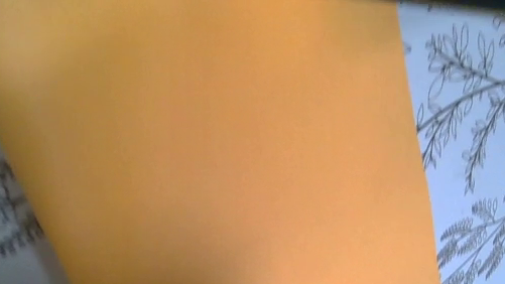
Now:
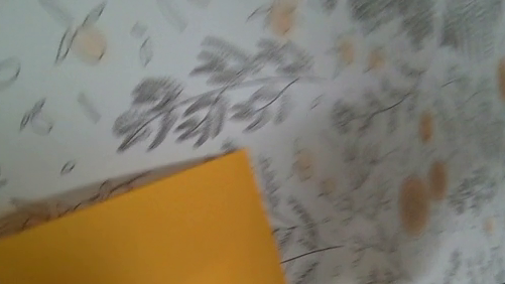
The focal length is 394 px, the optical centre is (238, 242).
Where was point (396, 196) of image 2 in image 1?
out of view
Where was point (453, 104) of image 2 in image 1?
out of view
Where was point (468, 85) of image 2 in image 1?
out of view
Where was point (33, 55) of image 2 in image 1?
out of view
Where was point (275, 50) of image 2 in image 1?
out of view
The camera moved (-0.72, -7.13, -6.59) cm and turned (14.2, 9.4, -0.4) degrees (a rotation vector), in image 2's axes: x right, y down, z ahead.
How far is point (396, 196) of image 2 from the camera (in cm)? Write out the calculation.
Same point in image 1: out of view, so can't triangulate
Depth ≈ 23.3 cm
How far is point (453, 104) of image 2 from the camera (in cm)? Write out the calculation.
Same point in image 1: out of view, so can't triangulate
Depth ≈ 28.6 cm
